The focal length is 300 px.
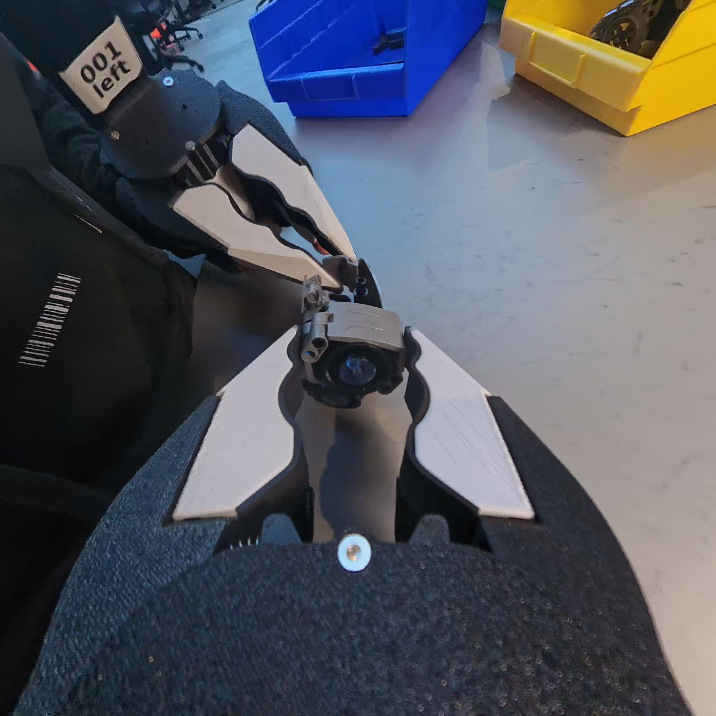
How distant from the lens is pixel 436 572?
0.161 feet

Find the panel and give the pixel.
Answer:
(368, 280)

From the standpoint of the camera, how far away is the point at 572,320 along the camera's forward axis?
187mm

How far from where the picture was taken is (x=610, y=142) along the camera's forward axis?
0.258 m

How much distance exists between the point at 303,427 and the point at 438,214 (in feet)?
0.701

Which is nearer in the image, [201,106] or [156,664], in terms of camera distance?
[156,664]

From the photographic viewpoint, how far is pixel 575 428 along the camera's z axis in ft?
0.515

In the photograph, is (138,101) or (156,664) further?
(138,101)

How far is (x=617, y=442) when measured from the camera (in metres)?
0.149

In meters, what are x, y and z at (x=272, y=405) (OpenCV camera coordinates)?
(-0.025, 0.014, 0.088)

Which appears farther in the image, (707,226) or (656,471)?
(707,226)

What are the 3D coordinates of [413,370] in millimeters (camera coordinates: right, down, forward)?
(19, 4, 104)

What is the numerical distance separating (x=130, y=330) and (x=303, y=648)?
229 millimetres

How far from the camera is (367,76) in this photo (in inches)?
12.94

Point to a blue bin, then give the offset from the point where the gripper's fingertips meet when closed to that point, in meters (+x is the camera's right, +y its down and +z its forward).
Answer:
(360,58), offset (0.004, -0.471, 0.334)

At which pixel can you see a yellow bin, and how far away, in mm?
(619, 77), 227 mm

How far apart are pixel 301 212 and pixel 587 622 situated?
182 millimetres

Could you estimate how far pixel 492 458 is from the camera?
0.073 meters

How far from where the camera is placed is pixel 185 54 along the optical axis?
12.090 feet

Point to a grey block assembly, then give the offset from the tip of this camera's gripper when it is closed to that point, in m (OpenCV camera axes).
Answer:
(360,348), offset (0.001, 0.011, -0.032)

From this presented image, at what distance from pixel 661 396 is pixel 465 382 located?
5.29 inches
